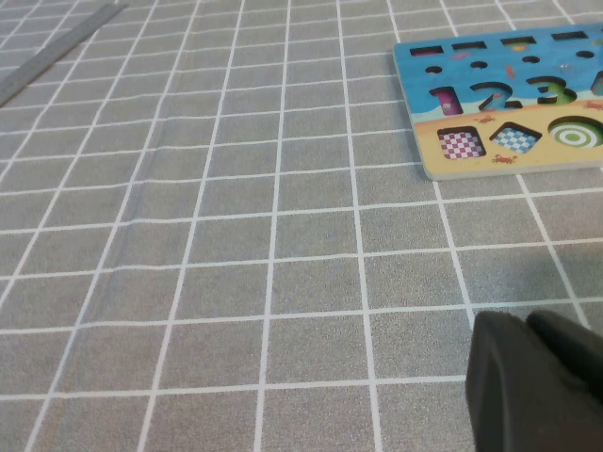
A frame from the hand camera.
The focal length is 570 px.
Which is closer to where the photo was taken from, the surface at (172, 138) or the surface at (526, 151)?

The surface at (526, 151) is the nearer one.

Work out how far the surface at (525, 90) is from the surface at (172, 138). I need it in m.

They're about 0.25 meters apart.

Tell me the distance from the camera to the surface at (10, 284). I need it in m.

Maybe 0.33 meters.

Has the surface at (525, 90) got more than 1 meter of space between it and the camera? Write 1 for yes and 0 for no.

0

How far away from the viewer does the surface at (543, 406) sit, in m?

Roughly 0.08 meters from the viewpoint.

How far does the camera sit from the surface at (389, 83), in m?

About 0.44 meters from the camera.

